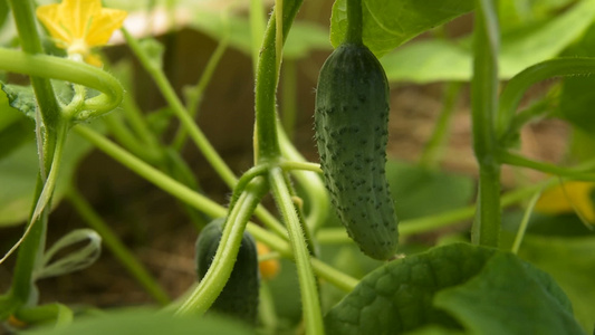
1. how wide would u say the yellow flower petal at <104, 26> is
about 0.5 in
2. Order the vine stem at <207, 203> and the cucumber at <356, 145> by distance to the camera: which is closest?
the cucumber
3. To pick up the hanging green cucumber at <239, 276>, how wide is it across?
about 1.1 in
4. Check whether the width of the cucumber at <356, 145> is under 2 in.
yes
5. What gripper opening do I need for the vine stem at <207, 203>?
about 0.3 in
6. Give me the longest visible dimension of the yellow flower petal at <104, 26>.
about 0.9 in
